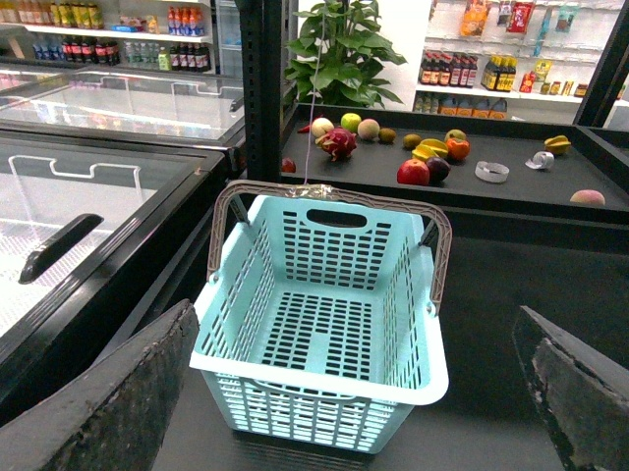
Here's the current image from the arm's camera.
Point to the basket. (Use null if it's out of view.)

[306, 417]

